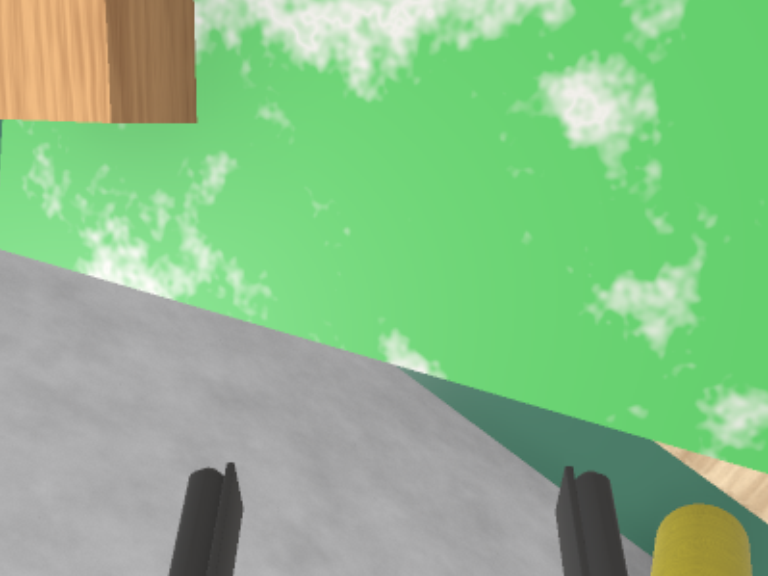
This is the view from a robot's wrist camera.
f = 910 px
> how much left or right till im lined up with the block
Reply in plain English.
72mm to the left, approximately.
> What is the distance that the fingertips are from the spot at pixel <176, 133>? Reply in plain English.
Around 139mm to the spot at pixel <176, 133>.
> Report the distance the block lies ahead of the fingertips along the gripper's heading. Reply in plain English.
109mm from the fingertips.
> What is the lateral distance, with direction, from the gripper tips to the spot at pixel <611, 108>? Reply in plain English.
Estimate: 47mm to the right.
> How much reach is still needed along the approach axis to get level with the spot at pixel <611, 108>? Reply in plain English.
98mm or so.
